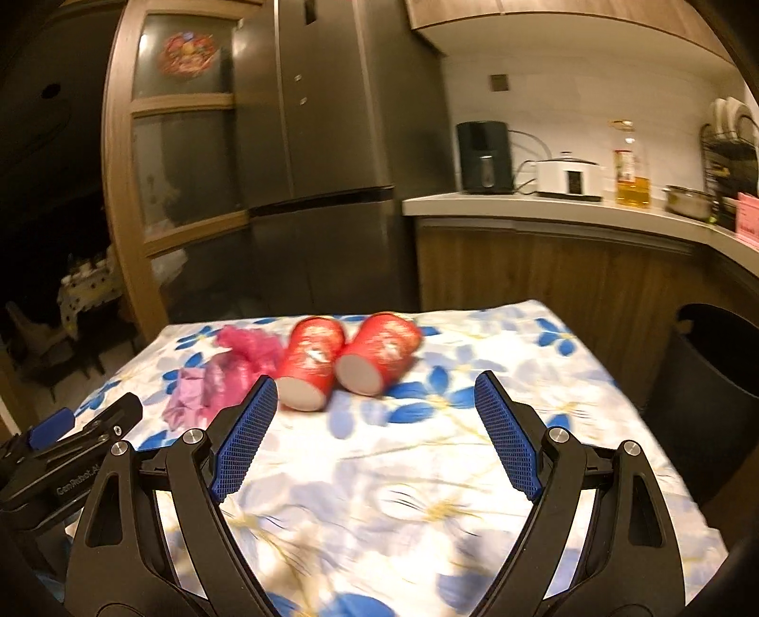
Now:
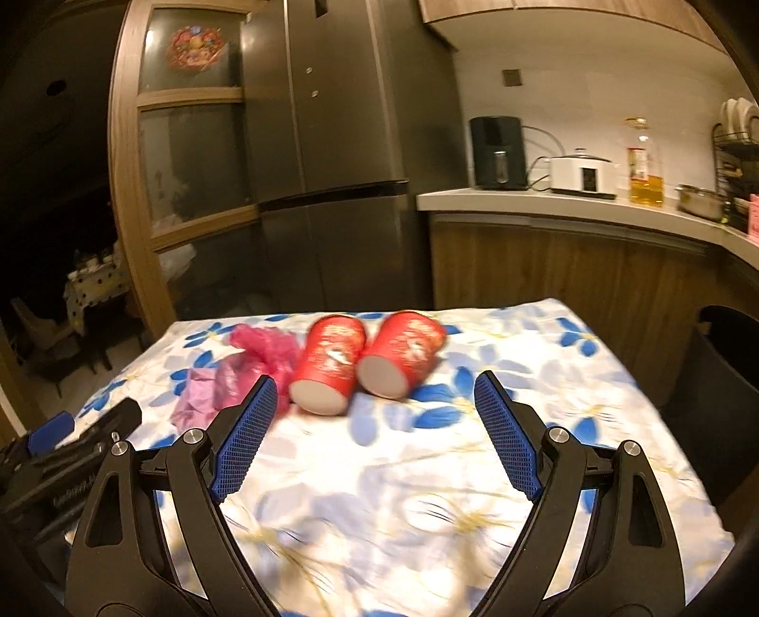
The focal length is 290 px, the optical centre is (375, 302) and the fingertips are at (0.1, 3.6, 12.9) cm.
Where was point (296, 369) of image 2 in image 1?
[279, 367]
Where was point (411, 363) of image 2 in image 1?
[386, 361]
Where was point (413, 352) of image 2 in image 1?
[387, 351]
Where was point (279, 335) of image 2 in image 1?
[263, 337]
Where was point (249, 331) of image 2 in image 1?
[235, 331]
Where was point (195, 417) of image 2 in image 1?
[186, 413]
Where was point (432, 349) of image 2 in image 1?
[407, 348]
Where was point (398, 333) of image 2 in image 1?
[374, 333]
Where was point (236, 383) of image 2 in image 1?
[224, 380]
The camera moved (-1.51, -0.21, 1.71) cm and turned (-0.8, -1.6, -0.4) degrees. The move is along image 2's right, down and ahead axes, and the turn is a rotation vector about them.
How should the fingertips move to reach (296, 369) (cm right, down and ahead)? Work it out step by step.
In image 1: (279, 367)
Lens distortion: small
With the camera's turn undone = (279, 367) rotated by (0.8, 1.6, 0.4) degrees = (288, 362)
Shift in x = 288 − 296 = -8 px, too small to triangulate
Depth ≈ 25.4 cm
Right of the camera ≈ -7.3 cm
Down from the camera ≈ 6.1 cm
Offset = (right, down, depth) − fingertips = (-7.3, 6.1, 25.4) − (0.1, 3.6, 12.9) = (-7.4, 2.5, 12.5) cm
Between the fingers? no
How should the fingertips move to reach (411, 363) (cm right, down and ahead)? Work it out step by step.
In image 1: (386, 361)
Lens distortion: too large to triangulate
Depth ≈ 25.4 cm
Right of the camera ≈ 3.2 cm
Down from the camera ≈ 5.5 cm
Offset = (right, down, depth) − fingertips = (3.2, 5.5, 25.4) − (0.1, 3.6, 12.9) = (3.1, 1.9, 12.5) cm
Between the fingers? no
